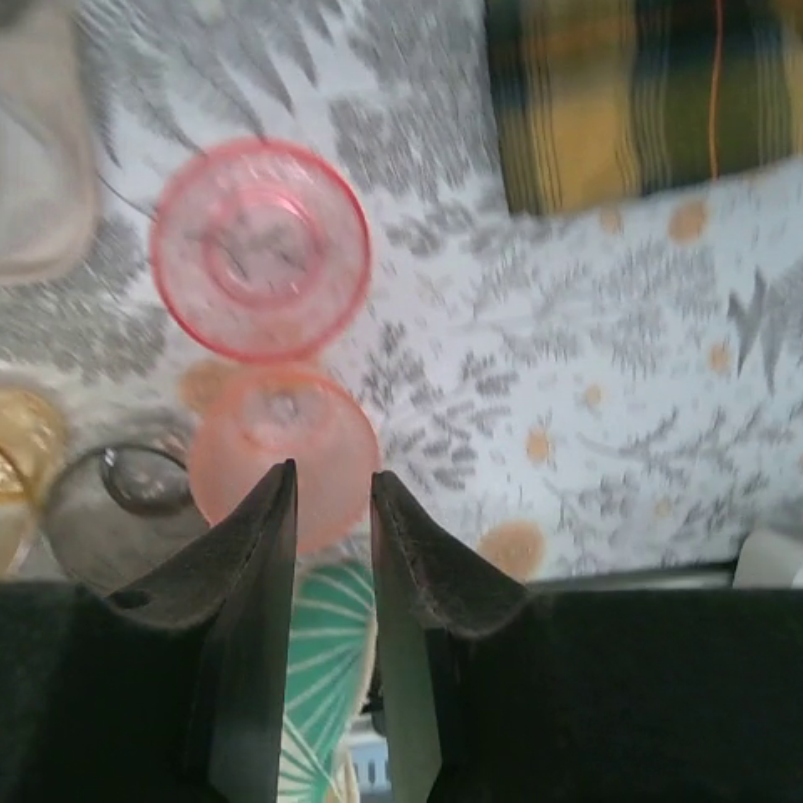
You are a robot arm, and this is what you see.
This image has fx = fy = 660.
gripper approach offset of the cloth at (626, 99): 23.4 centimetres.
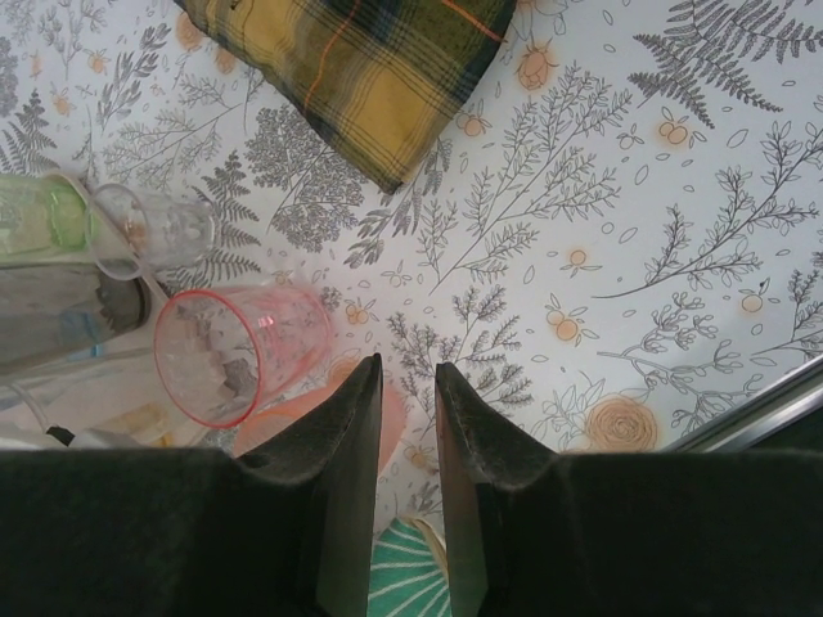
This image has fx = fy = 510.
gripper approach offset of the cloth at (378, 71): 20.6 centimetres.
